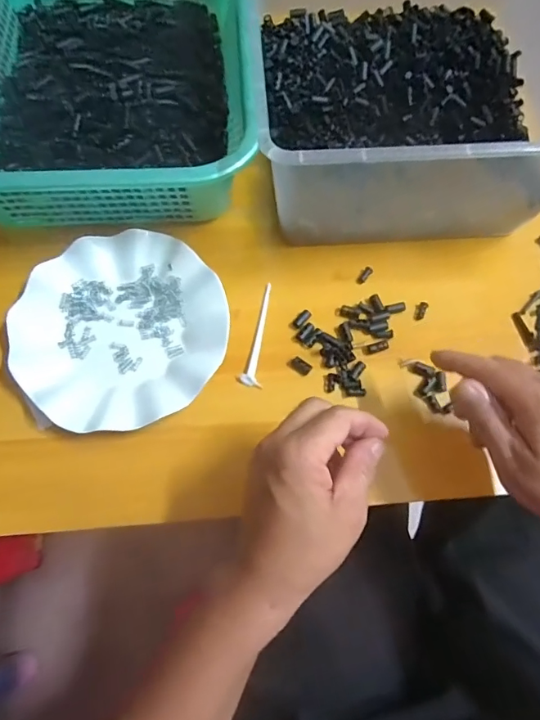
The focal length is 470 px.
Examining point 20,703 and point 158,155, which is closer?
point 158,155

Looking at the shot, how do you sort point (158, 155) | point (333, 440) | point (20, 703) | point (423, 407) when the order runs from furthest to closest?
point (20, 703)
point (158, 155)
point (423, 407)
point (333, 440)

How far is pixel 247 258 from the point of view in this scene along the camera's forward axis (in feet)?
1.561

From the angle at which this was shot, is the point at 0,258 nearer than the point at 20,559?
Yes

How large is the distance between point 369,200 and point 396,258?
0.207 ft

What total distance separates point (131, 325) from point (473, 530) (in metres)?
0.388

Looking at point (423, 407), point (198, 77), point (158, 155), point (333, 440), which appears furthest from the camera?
point (198, 77)

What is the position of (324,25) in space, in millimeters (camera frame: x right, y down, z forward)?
(58, -354, 495)

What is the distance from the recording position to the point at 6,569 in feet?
2.210

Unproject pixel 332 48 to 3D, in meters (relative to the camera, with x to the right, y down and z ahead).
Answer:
(0.065, -0.325, 0.489)

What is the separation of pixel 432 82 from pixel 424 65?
0.063 feet

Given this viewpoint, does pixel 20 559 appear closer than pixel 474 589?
No

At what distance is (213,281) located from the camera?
1.388ft

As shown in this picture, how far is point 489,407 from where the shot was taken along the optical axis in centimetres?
31.3

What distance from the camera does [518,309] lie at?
1.471 feet

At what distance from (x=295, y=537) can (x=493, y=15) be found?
0.571 metres

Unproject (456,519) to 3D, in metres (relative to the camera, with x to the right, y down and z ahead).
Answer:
(0.190, 0.162, 0.474)

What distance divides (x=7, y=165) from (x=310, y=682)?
55.4 centimetres

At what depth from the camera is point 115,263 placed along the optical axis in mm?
438

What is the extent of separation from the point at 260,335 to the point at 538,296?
27.2 centimetres

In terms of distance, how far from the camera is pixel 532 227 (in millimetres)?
475

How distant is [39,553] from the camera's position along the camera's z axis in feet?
2.555

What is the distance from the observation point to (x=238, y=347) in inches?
16.70
